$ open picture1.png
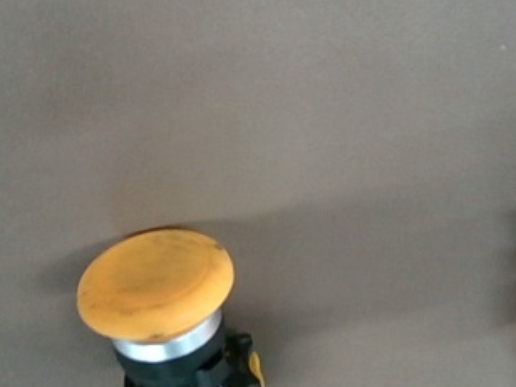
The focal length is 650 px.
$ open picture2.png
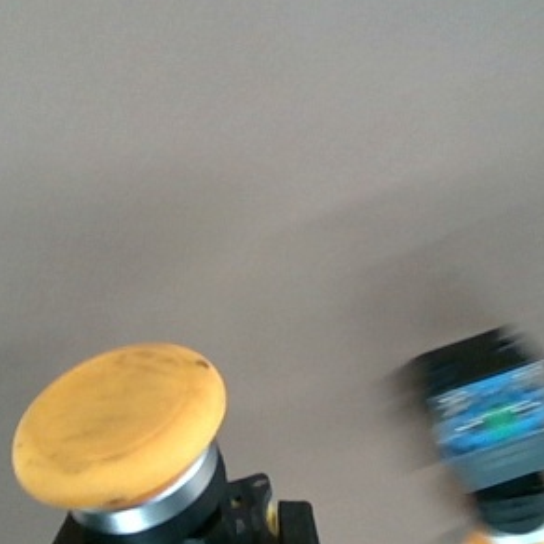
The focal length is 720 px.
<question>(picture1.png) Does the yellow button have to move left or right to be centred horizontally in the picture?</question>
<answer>Right</answer>
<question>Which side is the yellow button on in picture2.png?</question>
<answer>Left</answer>
